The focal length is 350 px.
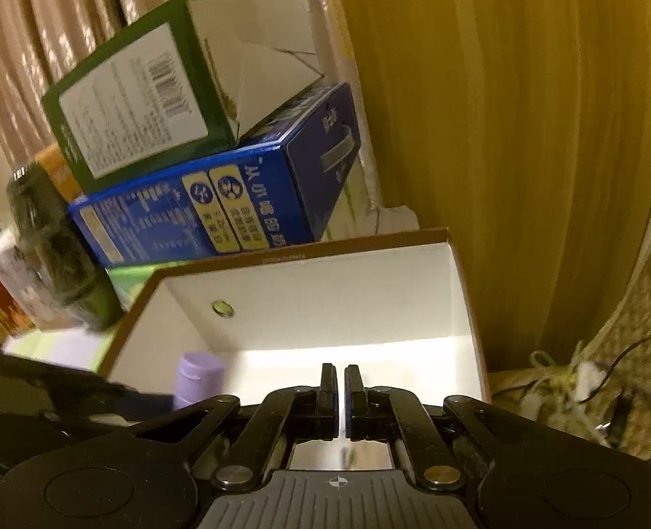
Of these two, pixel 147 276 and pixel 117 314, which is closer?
pixel 147 276

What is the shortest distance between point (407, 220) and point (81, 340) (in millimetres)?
526

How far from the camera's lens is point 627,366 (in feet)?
1.404

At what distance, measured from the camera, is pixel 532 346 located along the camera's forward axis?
66.2 cm

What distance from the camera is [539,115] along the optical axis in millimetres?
384

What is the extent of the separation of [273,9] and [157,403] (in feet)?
1.205

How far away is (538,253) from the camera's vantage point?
522mm

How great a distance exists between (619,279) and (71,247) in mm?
939

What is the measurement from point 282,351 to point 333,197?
15.2 centimetres

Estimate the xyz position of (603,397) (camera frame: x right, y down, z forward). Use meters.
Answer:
(0.468, 0.215, 0.428)

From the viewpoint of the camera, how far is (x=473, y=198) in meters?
0.475

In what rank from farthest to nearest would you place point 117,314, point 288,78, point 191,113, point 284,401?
point 117,314
point 288,78
point 191,113
point 284,401

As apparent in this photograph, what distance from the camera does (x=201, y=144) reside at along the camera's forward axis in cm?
24.6

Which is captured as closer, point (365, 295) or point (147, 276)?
point (365, 295)

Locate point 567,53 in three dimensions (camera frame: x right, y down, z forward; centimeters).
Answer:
(31.0, -28.4, 32.0)

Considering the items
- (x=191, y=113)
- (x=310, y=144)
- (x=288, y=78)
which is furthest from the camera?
(x=288, y=78)

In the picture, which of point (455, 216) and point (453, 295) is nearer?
point (453, 295)

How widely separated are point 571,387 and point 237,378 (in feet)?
1.800

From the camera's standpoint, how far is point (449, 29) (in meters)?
0.333

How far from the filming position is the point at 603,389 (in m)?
0.440

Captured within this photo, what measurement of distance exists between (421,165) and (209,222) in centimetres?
29.5

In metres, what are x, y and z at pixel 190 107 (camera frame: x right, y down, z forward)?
(-0.098, -0.115, 0.227)

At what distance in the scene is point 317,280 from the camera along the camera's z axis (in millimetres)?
271
